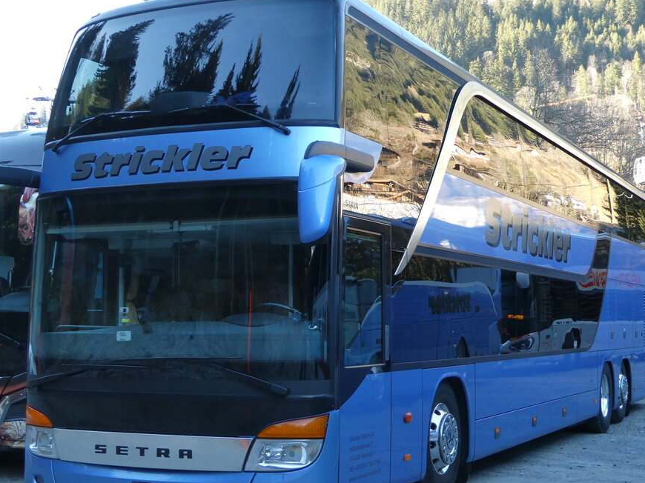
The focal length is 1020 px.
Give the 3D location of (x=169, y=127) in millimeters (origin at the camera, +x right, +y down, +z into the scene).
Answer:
(-1039, -772, 6944)

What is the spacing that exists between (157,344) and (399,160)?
2.42 m

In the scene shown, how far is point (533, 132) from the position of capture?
450 inches

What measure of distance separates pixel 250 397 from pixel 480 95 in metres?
4.62

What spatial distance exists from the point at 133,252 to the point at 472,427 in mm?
3789

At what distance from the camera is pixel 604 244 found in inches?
564

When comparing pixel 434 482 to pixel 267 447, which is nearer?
pixel 267 447

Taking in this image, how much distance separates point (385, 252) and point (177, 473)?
7.19 feet

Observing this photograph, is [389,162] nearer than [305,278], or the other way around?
[305,278]

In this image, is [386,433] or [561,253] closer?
[386,433]

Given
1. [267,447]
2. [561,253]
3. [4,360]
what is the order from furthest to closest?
[561,253] → [4,360] → [267,447]

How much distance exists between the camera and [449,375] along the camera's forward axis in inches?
338

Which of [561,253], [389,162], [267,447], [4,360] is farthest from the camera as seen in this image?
[561,253]

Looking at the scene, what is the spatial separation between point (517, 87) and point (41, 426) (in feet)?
199

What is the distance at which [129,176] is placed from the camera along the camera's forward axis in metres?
6.86

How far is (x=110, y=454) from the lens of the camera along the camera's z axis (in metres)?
6.75

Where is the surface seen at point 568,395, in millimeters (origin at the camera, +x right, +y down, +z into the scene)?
(2982, 1867, 12386)

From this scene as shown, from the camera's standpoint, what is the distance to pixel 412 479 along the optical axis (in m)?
7.80

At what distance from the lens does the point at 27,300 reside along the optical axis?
9533mm

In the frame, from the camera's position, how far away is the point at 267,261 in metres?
6.50

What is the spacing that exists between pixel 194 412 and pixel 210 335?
503 mm

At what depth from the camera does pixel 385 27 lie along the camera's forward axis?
7.85 m

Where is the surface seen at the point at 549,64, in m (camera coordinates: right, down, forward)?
(13.12, -10.25, 59.64)
